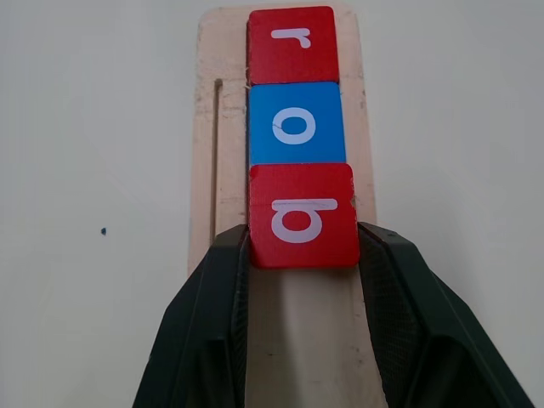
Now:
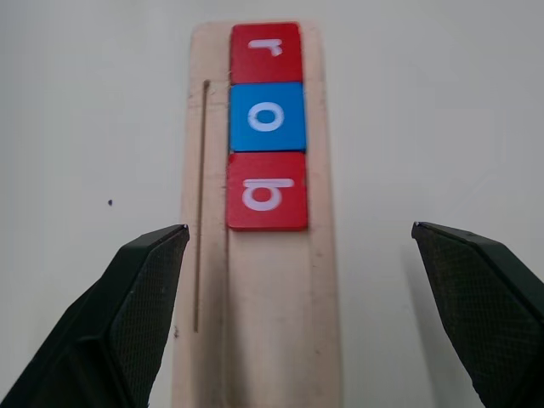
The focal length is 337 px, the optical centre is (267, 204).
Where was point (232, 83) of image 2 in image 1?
[251, 83]
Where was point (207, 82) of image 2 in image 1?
[219, 81]
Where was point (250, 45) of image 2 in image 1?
[272, 36]
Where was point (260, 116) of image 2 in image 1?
[287, 124]
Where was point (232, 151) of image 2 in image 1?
[253, 170]
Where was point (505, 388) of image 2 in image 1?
on the gripper
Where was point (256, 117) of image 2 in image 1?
[282, 127]
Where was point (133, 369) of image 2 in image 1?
on the gripper
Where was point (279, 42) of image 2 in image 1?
[308, 31]
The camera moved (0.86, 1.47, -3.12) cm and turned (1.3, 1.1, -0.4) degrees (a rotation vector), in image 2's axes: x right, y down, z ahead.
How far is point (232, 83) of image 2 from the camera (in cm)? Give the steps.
Same point in image 1: (251, 83)
Lens distortion: small
Corrected for the turn = (251, 83) rotated by (-1.3, -1.1, 0.4) degrees = (245, 91)
Parallax in x = 245 − 232 = 13 px
Pixels from centre = 245 − 267 = -22 px
Depth = (focal length × move right − pixels from centre × move ahead) ÷ parallax = (337 × 0.86 − (-22) × (-3.12)) ÷ 13 = (289.82 − 68.64) ÷ 13 = 221.18 ÷ 13 = 17.0 cm
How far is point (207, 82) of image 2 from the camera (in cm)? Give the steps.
Same point in image 1: (219, 81)
Lens distortion: small
Corrected for the turn = (219, 81) rotated by (-1.3, -1.1, 0.4) degrees = (214, 89)
Parallax in x = 214 − 207 = 7 px, too small to triangulate
Depth ≈ 17.9 cm
